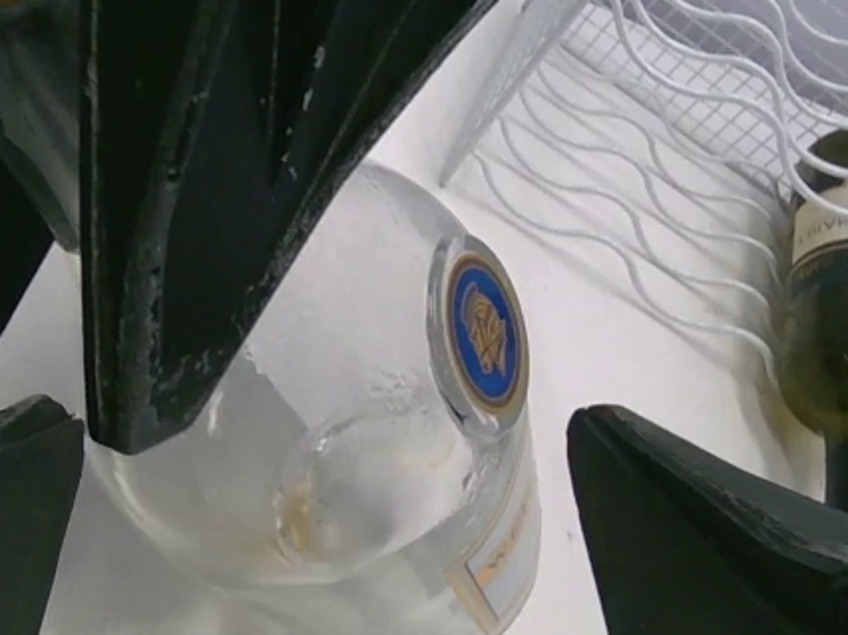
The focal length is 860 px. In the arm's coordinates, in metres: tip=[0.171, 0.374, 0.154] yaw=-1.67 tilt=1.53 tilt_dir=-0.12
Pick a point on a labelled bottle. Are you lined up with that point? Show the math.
Labelled bottle: pixel (339, 492)
Going straight down, the gripper lands at: (306, 440)
Error right in the picture ≈ 0.009 m
Error up in the picture ≈ -0.007 m
Picture right, in the arm's axes = (cos(yaw), sin(yaw)) = (cos(-1.67), sin(-1.67)) = (-0.099, -0.995)
Picture up, in the arm's axes = (-sin(yaw), cos(yaw)) = (0.995, -0.099)
Move = error right · picture right + error up · picture up = 0.009 · (-0.099, -0.995) + (-0.007) · (0.995, -0.099) = (-0.008, -0.008) m
Target = tip + move = (0.171, 0.374) + (-0.008, -0.008) = (0.163, 0.366) m
Distance to move = √((-0.008)² + (-0.008)²) = 0.011 m
Lined up (within 0.02 m)? 0.011 < 0.02, so yes
